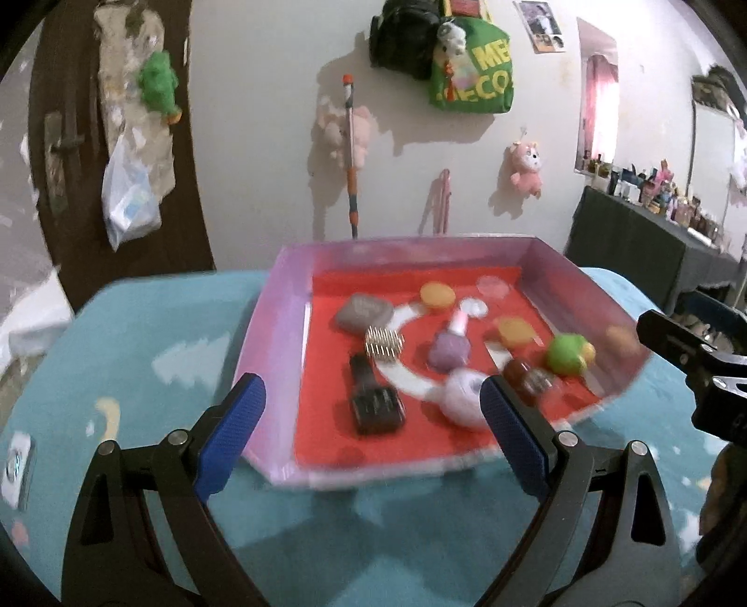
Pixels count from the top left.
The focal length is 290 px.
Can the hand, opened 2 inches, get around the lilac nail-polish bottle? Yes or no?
Yes
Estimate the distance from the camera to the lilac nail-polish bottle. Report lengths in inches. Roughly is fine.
Approximately 9 inches
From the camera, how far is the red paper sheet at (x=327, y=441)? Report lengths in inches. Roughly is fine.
Approximately 7 inches
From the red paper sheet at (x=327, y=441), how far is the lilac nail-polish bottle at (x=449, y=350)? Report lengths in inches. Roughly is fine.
Approximately 5 inches
